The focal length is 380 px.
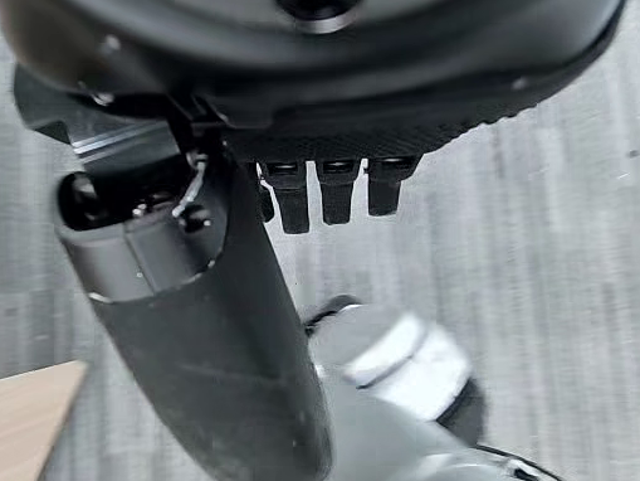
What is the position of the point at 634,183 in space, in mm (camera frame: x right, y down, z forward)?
(473, -85, 613)

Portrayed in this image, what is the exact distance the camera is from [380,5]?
43mm

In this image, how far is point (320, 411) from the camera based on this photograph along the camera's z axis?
9.0cm

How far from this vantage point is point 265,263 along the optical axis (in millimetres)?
74

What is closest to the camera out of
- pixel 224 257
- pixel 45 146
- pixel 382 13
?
pixel 382 13

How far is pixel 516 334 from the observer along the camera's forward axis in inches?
23.29

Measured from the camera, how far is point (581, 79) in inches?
24.91

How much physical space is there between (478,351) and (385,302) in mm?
156

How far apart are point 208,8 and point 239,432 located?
0.077m

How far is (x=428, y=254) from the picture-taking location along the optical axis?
0.605 m

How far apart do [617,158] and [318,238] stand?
1.543ft

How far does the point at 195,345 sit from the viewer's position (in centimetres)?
6.8

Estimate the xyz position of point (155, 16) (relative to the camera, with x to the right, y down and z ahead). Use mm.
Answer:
(-18, -24, 41)

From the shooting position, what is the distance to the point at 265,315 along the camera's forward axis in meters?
0.072

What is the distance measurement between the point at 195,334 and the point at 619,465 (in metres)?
0.747

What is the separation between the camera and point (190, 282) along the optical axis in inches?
2.42

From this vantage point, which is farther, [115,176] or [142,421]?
[142,421]

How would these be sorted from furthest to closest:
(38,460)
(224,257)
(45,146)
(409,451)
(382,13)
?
(45,146) → (38,460) → (409,451) → (224,257) → (382,13)

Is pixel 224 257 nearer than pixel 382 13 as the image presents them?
No

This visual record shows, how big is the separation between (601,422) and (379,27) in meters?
0.729

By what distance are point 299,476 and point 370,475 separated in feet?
0.410

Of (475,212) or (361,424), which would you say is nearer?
(361,424)

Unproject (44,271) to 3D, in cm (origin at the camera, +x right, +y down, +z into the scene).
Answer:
(-45.8, 5.1, 60.2)
